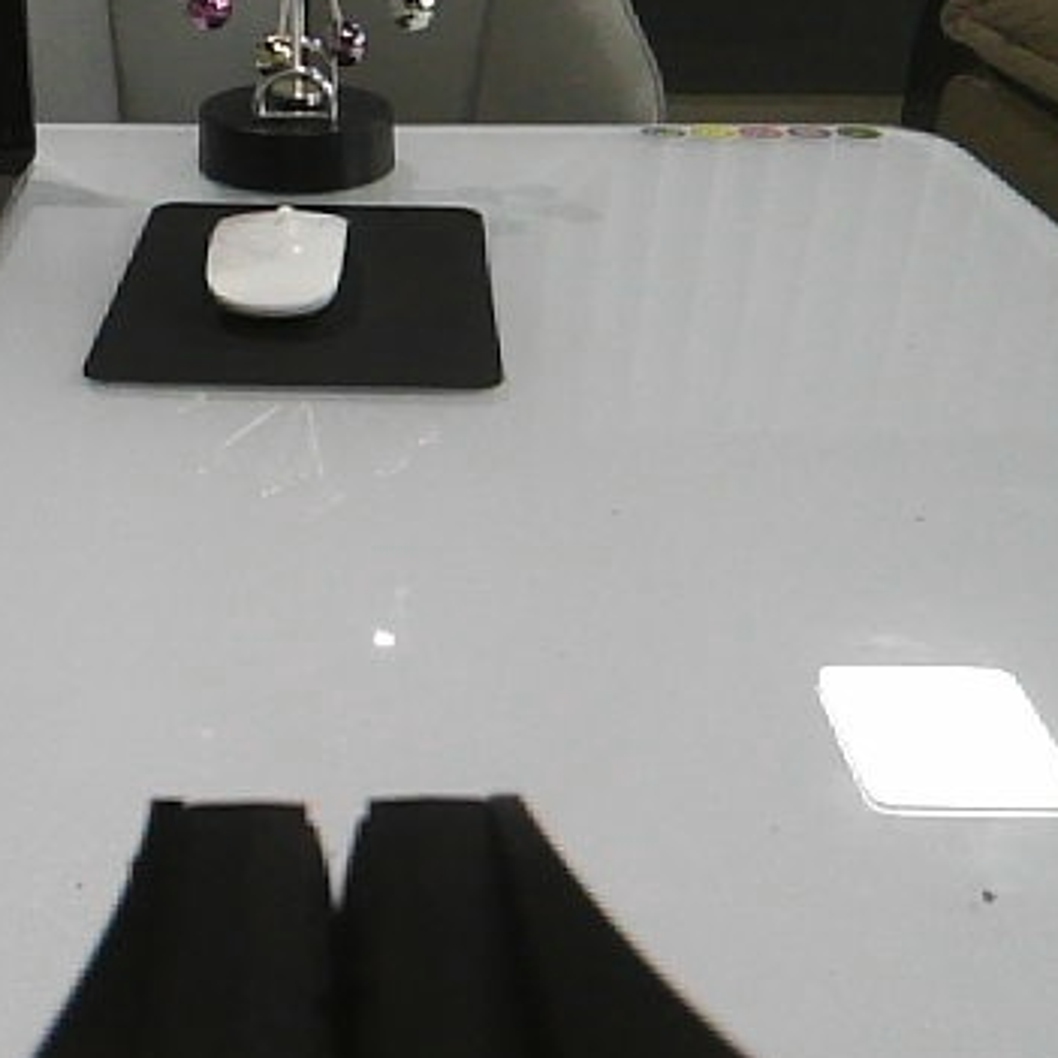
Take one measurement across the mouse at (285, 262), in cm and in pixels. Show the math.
Real size: about 5.6 cm
Edge pixels: (210, 252), (339, 270)
Size in pixels = sqrt((339 - 210)^2 + (270 - 252)^2) = 130 px
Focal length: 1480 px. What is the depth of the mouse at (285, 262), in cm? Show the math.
Depth = focal length * real size / size in pixels = 1480 * 5.6 / 130 = 63.8 cm
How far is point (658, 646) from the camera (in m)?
0.42
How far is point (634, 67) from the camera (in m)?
0.91
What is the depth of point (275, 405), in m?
0.56
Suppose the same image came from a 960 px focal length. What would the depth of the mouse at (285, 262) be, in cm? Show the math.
Depth = focal length * real size / size in pixels = 960 * 5.6 / 130 = 41.4 cm
